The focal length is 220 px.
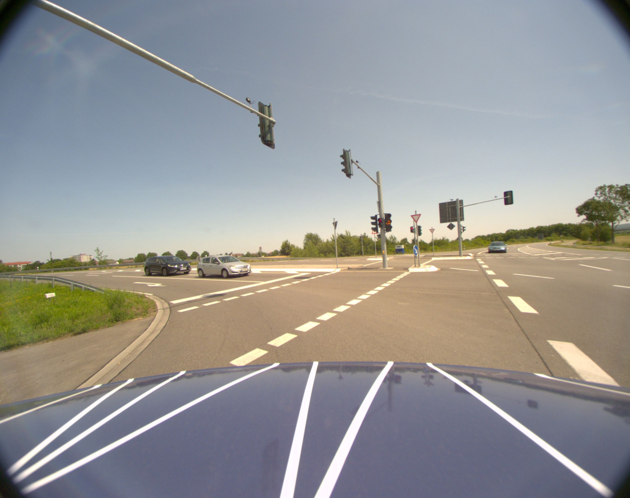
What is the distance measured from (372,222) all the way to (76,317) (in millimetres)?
13575

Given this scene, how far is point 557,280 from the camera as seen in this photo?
877 cm

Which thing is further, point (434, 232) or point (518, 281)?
point (434, 232)

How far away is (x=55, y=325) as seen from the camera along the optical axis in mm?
6085

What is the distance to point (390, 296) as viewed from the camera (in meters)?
7.26

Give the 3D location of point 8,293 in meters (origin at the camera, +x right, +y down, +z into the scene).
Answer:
(-20.88, 2.82, 15.03)

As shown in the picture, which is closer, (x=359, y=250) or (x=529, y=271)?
(x=529, y=271)

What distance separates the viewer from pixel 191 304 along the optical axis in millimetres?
7709

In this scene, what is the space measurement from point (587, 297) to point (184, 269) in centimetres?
2184

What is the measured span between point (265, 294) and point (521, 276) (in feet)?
37.2

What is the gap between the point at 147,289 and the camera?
480 inches

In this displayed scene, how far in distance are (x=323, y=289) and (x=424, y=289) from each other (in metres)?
3.79

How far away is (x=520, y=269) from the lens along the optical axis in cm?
1259

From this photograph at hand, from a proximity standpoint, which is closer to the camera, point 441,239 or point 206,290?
point 206,290

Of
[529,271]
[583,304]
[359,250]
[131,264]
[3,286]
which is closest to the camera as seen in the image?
[583,304]

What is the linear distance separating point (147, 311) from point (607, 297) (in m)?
13.4

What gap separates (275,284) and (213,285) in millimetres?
3836

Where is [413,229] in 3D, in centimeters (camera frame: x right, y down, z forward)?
(964, -219, 2200)

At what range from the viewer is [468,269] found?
526 inches

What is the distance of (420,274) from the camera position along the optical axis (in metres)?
11.5

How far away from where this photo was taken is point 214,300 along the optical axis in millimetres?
7921

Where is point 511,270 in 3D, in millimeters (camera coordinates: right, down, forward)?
(10647, 1034, 12077)

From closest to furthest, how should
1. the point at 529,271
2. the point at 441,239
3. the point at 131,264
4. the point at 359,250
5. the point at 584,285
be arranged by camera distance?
the point at 584,285
the point at 529,271
the point at 131,264
the point at 359,250
the point at 441,239
